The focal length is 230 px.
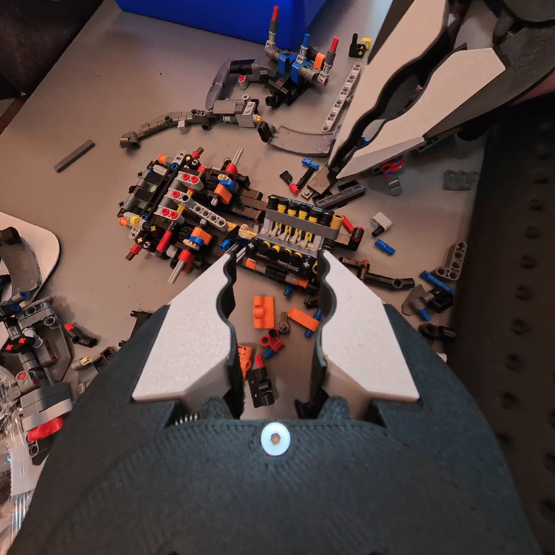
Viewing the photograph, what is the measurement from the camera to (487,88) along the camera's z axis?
0.120 meters

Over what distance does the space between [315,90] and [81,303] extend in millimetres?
298

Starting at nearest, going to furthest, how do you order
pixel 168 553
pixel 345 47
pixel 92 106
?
1. pixel 168 553
2. pixel 345 47
3. pixel 92 106

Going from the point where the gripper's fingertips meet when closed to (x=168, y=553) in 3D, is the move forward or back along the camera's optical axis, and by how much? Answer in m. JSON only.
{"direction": "back", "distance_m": 0.116}

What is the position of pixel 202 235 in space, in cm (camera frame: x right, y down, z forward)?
(-5.7, -3.2, 17.8)

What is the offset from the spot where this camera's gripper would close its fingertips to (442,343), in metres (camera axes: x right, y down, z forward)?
(0.112, 0.060, 0.006)

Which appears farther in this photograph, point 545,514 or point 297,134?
point 297,134

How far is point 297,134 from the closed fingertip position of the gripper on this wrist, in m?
0.139

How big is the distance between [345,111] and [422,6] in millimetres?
98

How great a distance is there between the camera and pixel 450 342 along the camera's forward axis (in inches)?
5.93

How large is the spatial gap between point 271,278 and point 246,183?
87 millimetres

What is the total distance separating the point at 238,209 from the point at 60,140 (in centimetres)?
23.9

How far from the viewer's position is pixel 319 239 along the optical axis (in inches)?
6.22

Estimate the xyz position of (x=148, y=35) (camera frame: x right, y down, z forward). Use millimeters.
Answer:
(-162, -302, 291)

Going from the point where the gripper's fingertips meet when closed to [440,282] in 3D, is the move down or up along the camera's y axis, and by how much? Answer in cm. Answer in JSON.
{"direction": "down", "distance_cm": 1.9}

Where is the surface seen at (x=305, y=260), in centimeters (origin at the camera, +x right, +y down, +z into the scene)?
(1.9, -1.1, 15.5)

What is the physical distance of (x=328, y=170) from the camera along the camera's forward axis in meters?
0.201

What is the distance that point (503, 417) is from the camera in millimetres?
127

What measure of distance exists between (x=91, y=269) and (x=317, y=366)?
0.750 ft

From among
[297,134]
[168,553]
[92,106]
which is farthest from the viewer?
[92,106]

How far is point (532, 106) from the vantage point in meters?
0.177

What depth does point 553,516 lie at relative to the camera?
114mm

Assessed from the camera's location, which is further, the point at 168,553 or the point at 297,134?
the point at 297,134

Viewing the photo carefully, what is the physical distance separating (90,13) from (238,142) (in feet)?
1.069

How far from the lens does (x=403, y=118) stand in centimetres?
14.6

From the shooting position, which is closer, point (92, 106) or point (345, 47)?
point (345, 47)

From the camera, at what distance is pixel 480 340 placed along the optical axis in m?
0.140
